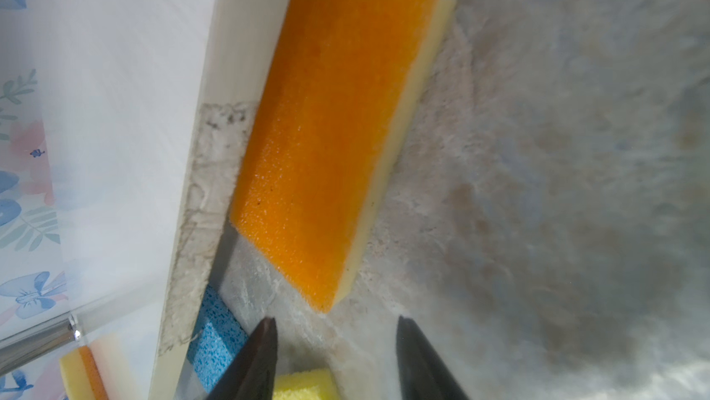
The distance from the fingertips to the yellow sponge located at (87, 396) is 29.4 cm.
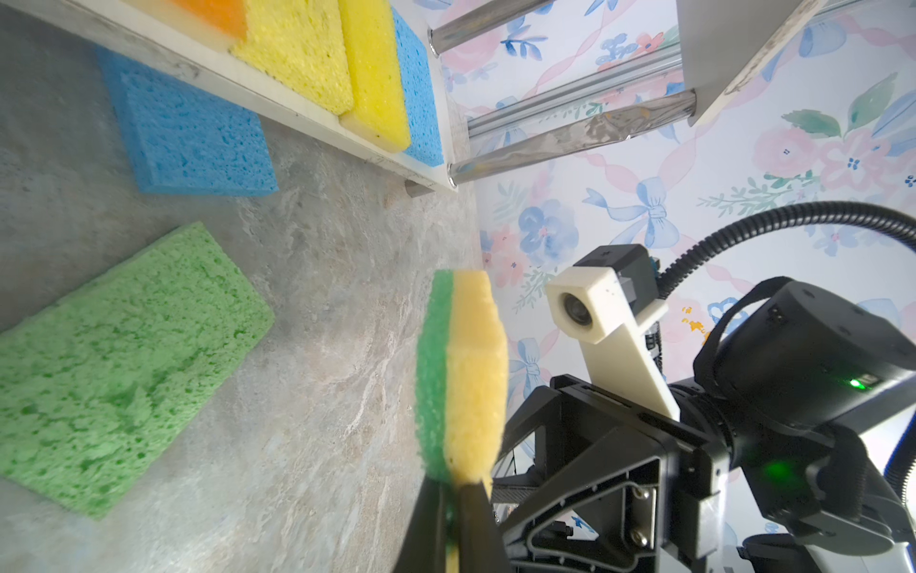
The distance from the fingertips to the green sponge located at (112, 366) is 15.7 cm.
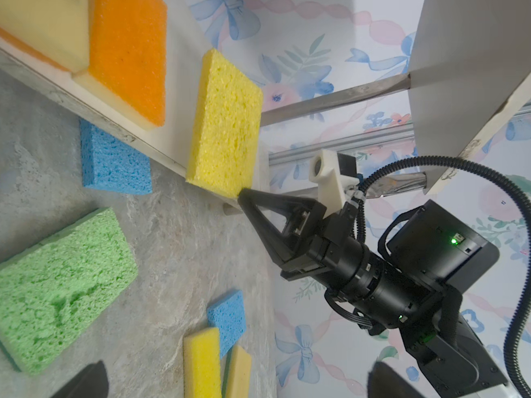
The distance from the fingertips to the green sponge located at (41, 296) is 16.6 cm.
